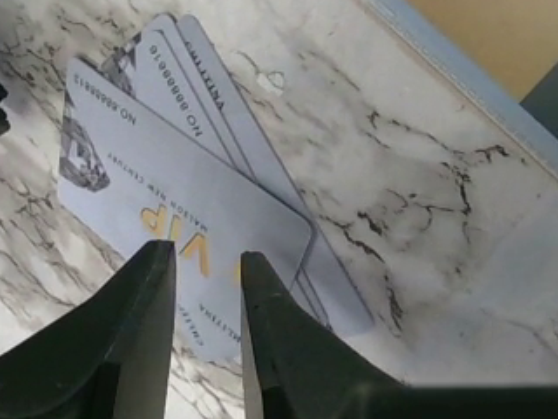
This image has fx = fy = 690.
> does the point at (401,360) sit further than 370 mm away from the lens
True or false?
false
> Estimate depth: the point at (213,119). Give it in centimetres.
Roughly 17 cm from the viewpoint.
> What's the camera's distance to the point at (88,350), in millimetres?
About 88 mm from the camera.
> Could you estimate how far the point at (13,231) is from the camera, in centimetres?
Somewhere near 25 cm.
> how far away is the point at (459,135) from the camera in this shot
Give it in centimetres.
Around 13 cm.
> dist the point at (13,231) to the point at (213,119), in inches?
About 5 in.
